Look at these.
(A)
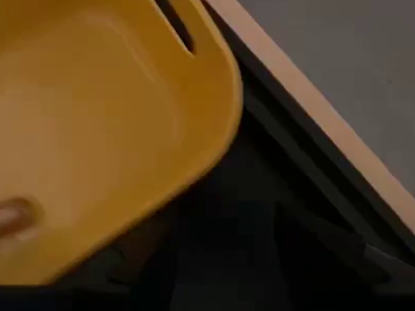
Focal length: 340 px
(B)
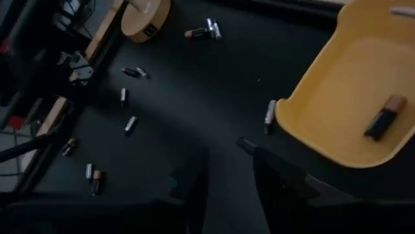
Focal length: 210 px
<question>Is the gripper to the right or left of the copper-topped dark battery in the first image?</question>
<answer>right</answer>
